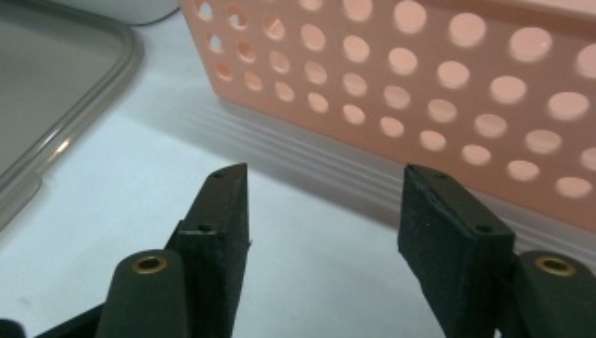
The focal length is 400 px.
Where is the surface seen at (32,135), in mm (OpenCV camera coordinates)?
(-126, -16, 187)

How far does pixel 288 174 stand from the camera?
0.541ft

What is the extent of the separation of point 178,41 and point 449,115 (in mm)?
157

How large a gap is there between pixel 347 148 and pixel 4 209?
14.6 cm

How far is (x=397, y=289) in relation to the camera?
0.442 ft

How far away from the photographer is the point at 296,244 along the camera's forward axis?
14.7 cm

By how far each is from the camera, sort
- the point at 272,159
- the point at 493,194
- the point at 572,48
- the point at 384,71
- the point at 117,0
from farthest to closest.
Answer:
1. the point at 117,0
2. the point at 272,159
3. the point at 493,194
4. the point at 384,71
5. the point at 572,48

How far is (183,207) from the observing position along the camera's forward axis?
0.16m

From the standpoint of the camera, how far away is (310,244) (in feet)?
0.48

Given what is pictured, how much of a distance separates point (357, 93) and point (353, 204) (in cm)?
4.2

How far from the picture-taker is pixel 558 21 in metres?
0.09

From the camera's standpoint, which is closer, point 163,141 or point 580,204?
point 580,204

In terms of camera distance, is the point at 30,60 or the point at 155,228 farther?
the point at 30,60

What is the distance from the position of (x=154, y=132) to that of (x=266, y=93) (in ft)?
0.19

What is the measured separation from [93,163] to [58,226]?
31 millimetres

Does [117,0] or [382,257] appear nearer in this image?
[382,257]

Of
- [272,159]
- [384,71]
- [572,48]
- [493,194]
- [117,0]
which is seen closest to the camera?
[572,48]

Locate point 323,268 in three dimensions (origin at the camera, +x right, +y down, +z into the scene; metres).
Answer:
(0.009, 0.035, 0.141)

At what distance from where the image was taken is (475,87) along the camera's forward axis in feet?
0.38

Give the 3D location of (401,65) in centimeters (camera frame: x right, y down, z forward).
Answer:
(3.1, -3.1, 12.1)

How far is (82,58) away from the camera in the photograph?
21.6 centimetres

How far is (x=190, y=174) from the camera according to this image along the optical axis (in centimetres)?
16.8

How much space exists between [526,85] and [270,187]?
9.5 centimetres
